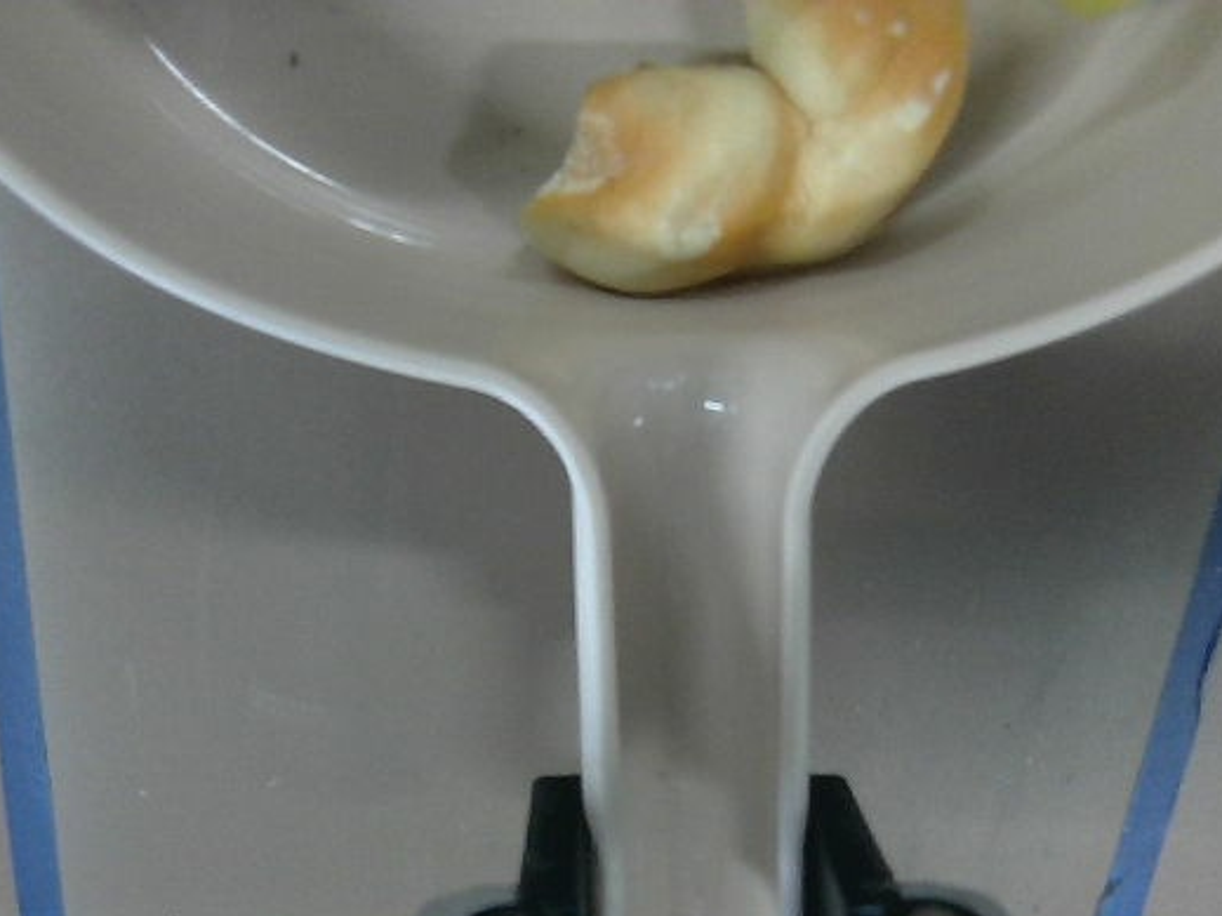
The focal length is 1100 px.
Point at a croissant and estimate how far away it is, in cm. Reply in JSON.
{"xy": [714, 170], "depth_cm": 16.4}
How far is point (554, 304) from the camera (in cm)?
18.0
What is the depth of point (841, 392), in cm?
14.2
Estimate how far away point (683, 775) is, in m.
0.17
